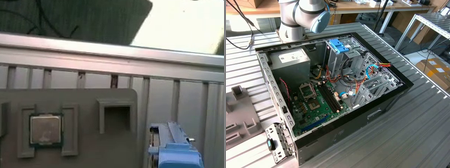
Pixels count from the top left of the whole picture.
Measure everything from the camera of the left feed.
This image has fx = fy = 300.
Q: Before I do anything, I need to know how wide the processor chip at (47, 129) is. Answer in millimeters. Tell me briefly.
A: About 33 millimeters, judging by the image.
